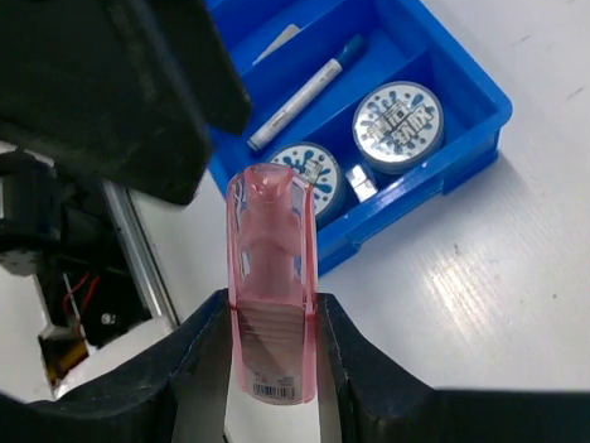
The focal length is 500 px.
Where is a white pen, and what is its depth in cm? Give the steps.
Location: (353, 48)
Edge pixels: (251, 148), (363, 39)
Apparent size = √((363 - 251)² + (148 - 39)²) = 156 px
Real size ≈ 13.9 cm
Distance = focal length · real size / apparent size = 500 · 13.9 / 156 = 44.6 cm
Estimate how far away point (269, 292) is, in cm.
12.3
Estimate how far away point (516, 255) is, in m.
0.374
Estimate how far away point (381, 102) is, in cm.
35.6
